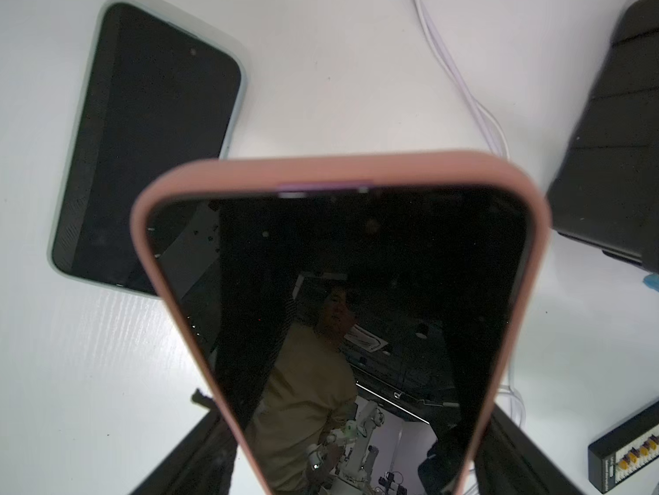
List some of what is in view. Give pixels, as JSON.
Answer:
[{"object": "pink-cased phone", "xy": [339, 260]}]

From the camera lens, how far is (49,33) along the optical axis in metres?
0.17

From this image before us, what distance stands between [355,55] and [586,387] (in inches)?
15.82

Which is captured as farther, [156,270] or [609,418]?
[609,418]

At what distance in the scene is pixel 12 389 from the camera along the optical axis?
207mm

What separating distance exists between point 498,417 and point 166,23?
0.747 feet

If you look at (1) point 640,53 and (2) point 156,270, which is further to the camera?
(1) point 640,53

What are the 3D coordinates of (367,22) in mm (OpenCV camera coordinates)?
(25, -133, 183)

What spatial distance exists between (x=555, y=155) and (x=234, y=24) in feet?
0.87

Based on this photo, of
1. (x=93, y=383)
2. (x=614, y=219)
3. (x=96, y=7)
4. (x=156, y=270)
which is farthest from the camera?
(x=93, y=383)

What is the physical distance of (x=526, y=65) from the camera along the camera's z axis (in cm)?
21.1

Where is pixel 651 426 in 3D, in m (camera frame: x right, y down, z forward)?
(0.414, 0.215, 0.340)

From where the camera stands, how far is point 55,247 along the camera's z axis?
0.19 metres

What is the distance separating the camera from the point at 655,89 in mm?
183

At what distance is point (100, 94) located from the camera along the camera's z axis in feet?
0.57

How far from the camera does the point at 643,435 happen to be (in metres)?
0.34

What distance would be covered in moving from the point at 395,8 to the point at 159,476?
235mm

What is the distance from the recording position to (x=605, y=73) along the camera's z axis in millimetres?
222
